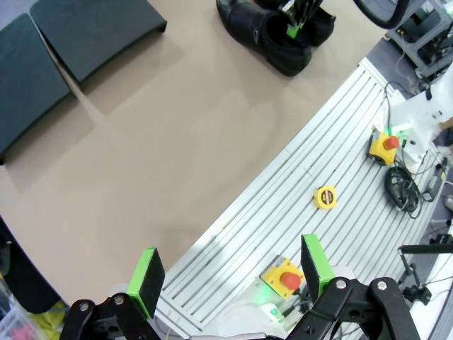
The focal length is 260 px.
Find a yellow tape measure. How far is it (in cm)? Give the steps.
Position in the image: (325, 196)
Edge pixels: (323, 186), (326, 209)
Span in pixels = sqrt((326 - 323)**2 + (209 - 186)**2) = 23 px
Physical span ~ 6.0 cm
Depth = focal length * physical span / span in pixels = 260 * 6.0 / 23 = 67.8 cm
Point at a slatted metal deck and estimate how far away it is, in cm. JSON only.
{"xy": [340, 142], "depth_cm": 70.8}
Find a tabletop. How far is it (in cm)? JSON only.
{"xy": [177, 156], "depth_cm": 47.3}
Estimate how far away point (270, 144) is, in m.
0.513
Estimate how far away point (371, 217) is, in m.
0.690
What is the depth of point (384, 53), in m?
1.905
